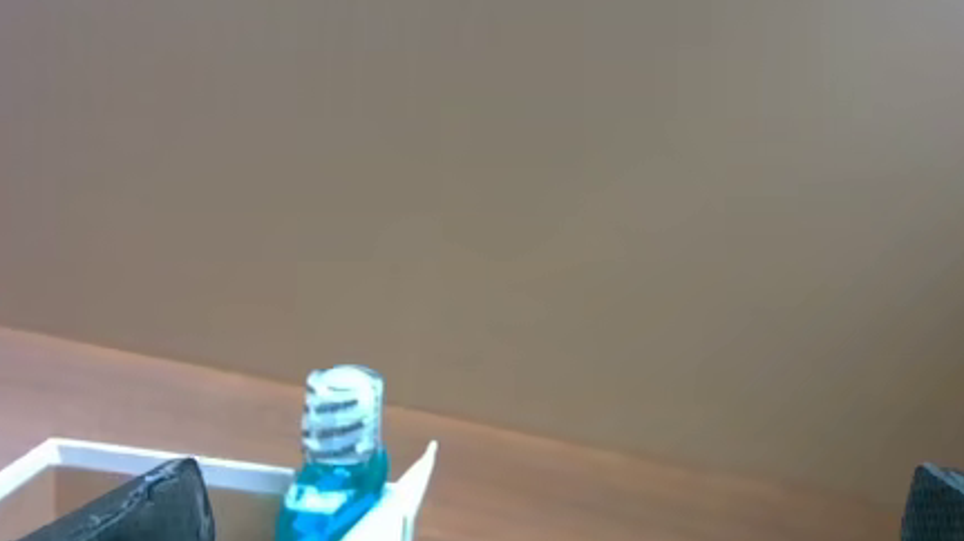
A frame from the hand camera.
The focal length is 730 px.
**Question:** The distance from the gripper fingertips to the teal bottle is what?
A. 34 cm B. 16 cm C. 23 cm D. 11 cm
**Answer:** C

